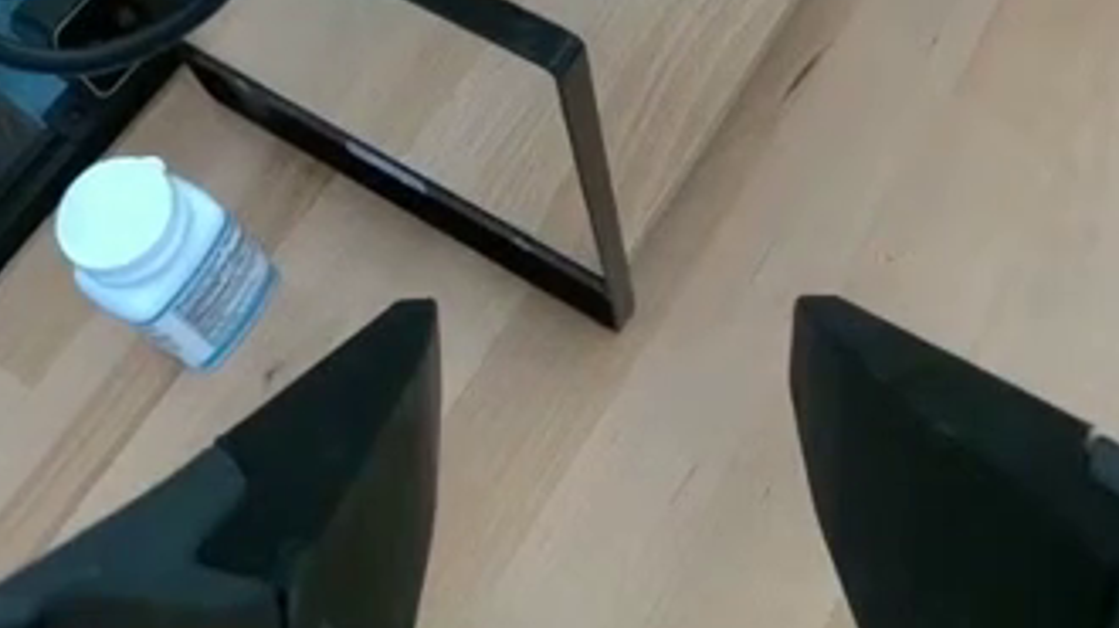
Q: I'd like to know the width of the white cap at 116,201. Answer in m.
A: Around 0.038 meters
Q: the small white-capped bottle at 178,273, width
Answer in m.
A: Around 0.048 meters
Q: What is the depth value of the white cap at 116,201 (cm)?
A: Around 34.8 centimeters
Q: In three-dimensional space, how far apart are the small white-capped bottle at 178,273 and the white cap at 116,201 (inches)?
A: Around 1.2 inches
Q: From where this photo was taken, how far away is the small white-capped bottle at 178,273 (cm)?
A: Around 35.8 centimeters
